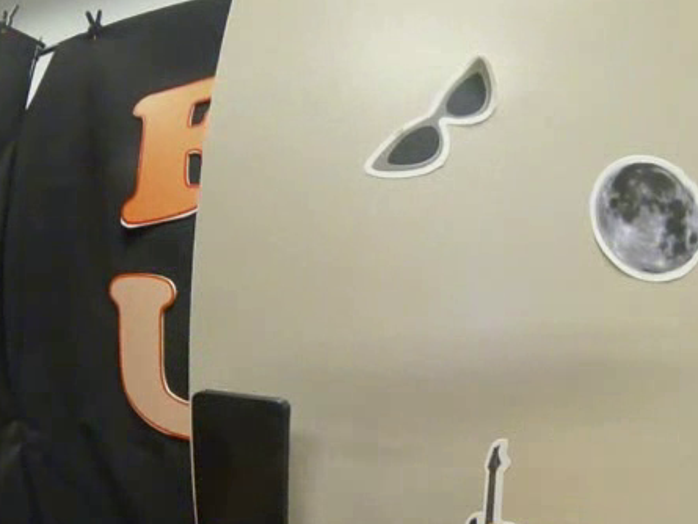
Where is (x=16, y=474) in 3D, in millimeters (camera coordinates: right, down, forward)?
(-612, 414, 711)

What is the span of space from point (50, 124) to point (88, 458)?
29.31 inches

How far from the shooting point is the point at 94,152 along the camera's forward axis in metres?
0.84

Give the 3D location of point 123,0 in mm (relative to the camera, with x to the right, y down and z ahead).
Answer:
(-575, -790, 1067)

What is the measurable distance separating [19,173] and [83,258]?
1.007 feet

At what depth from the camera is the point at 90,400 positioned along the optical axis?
74.8 centimetres

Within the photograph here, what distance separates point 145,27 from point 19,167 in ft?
1.35

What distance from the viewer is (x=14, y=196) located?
0.86 metres

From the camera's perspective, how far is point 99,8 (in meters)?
1.06

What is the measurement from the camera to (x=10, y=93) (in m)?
0.89

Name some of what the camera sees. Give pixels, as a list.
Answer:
- shoe cabinet door (604, 366)

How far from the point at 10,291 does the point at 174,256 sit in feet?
1.26

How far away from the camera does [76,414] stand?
0.75 m

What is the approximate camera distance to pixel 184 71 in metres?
0.83

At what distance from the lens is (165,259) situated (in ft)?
2.46
